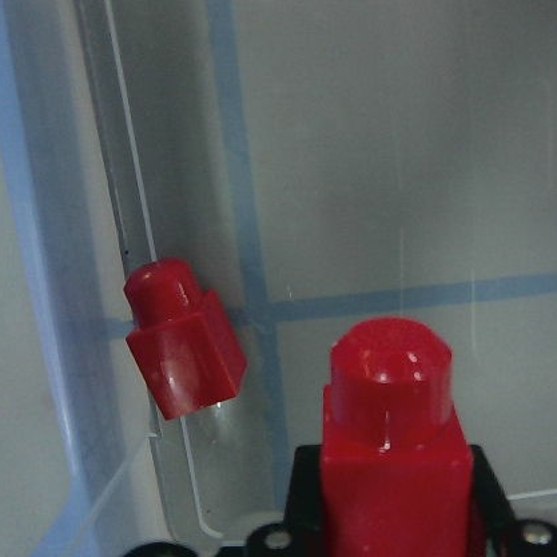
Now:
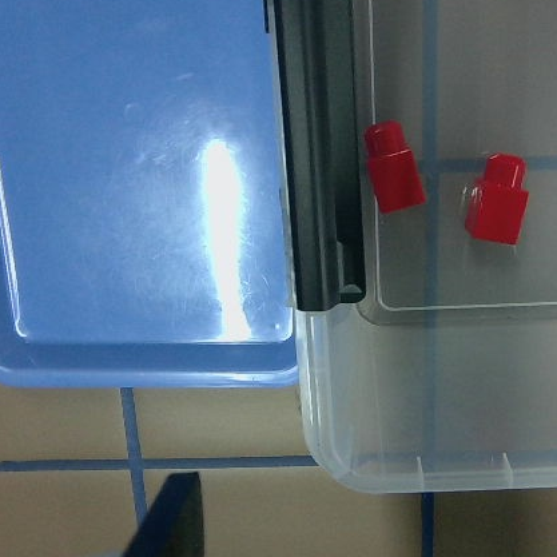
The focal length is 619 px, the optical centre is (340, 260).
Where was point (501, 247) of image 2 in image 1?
hidden
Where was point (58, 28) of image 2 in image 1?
out of view
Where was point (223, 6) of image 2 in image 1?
out of view
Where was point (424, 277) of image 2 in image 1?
[270, 482]
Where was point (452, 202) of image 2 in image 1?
[300, 367]
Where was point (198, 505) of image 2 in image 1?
on the gripper
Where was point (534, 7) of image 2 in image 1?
[397, 54]
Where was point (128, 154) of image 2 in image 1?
out of view
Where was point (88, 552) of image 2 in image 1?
out of view
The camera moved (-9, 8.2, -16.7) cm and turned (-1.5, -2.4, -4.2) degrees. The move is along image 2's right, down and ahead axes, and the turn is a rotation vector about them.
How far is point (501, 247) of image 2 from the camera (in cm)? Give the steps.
Match in image 1: hidden, so can't triangulate
Depth ≈ 45.6 cm
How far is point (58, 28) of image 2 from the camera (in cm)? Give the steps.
Match in image 1: out of view, so can't triangulate
Depth ≈ 41.8 cm
